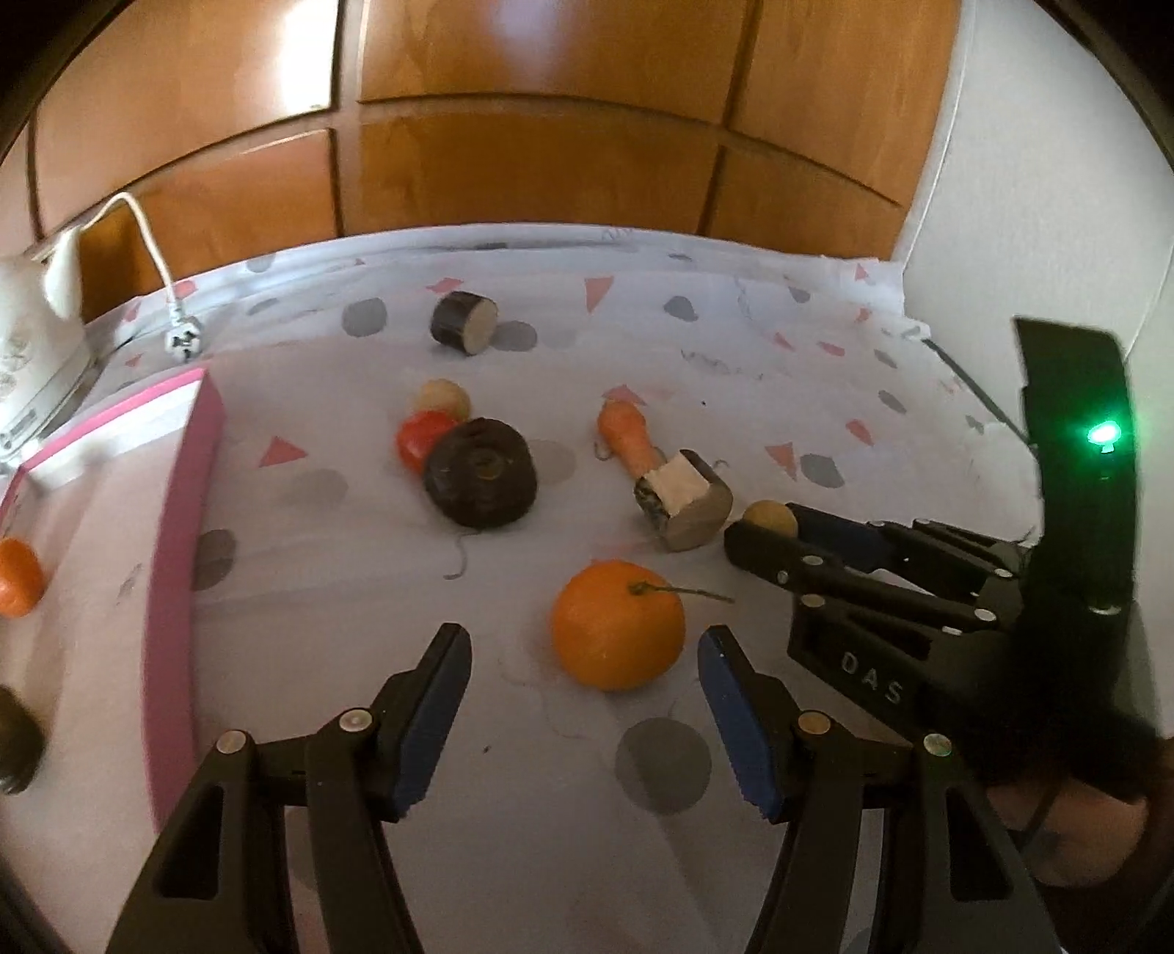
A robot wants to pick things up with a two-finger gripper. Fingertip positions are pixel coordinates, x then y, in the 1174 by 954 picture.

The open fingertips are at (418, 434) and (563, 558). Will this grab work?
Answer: No

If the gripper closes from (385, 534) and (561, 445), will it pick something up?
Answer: Yes

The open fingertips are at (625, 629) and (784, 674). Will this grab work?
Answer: No

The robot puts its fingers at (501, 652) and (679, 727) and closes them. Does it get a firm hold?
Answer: No

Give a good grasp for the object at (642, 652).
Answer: [[525, 595], [704, 676]]

